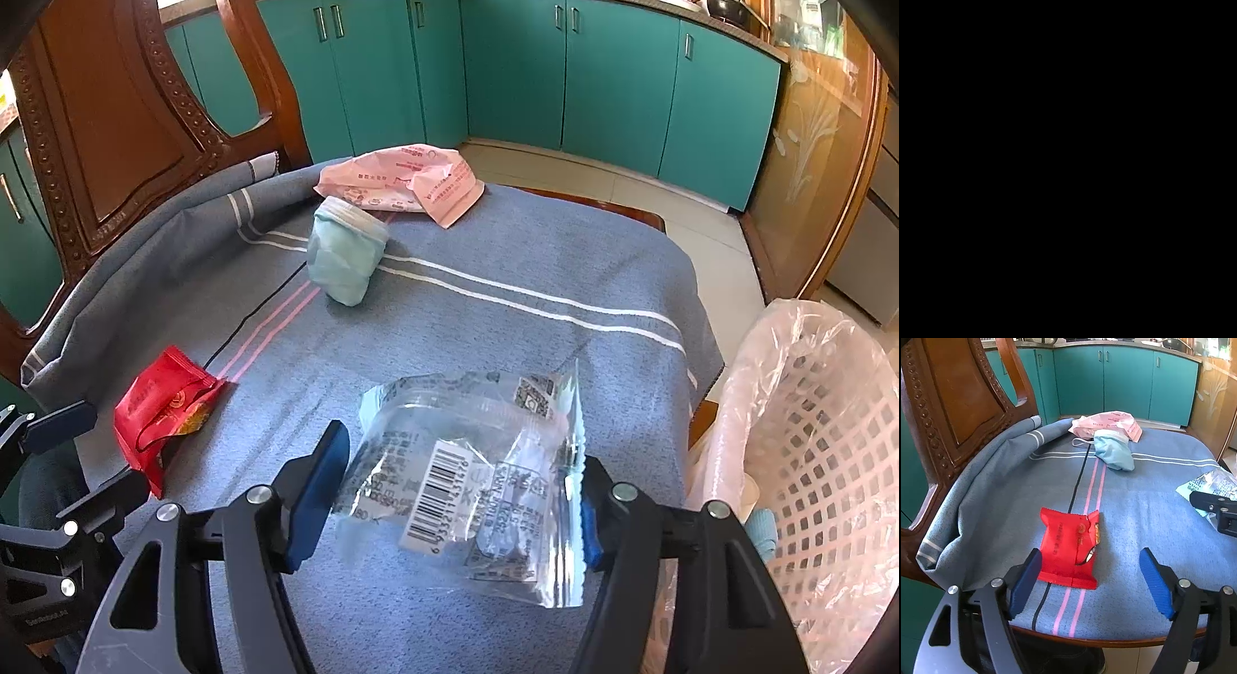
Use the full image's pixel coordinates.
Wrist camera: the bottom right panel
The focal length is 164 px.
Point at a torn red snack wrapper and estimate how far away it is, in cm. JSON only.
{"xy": [1067, 547], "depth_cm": 15.1}
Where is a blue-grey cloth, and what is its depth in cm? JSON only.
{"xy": [1149, 510], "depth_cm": 19.7}
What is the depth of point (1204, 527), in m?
0.173
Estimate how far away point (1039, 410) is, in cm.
97.2
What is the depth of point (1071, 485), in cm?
23.4
